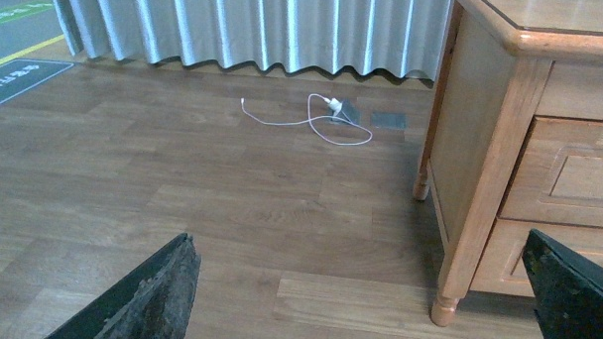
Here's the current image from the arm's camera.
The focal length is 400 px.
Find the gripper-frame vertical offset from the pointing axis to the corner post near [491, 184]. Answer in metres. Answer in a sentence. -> Go 0.195 m down.
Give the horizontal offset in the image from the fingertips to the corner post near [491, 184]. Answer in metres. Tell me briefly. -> 0.208 m right, roughly.
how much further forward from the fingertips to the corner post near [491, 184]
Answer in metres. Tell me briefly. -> 0.338 m or so.
